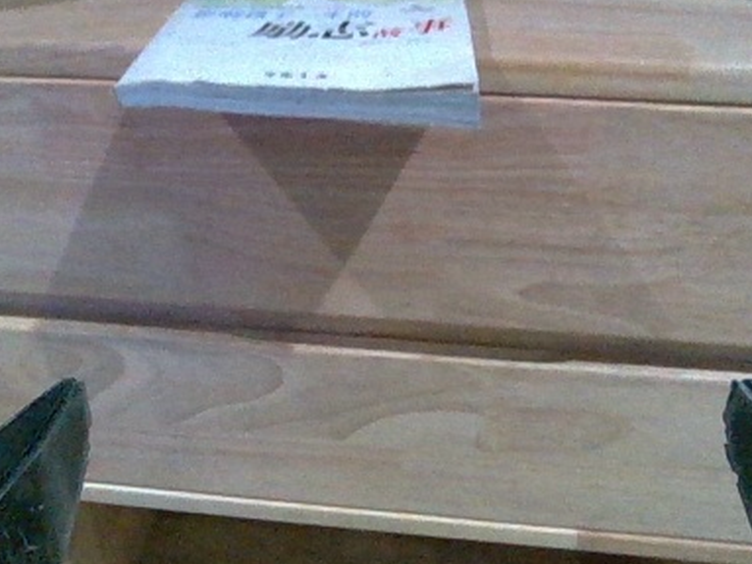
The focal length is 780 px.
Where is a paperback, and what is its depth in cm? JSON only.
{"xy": [321, 28], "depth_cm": 34.8}
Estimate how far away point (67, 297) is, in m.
0.455
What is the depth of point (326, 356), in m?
0.446
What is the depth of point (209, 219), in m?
0.400
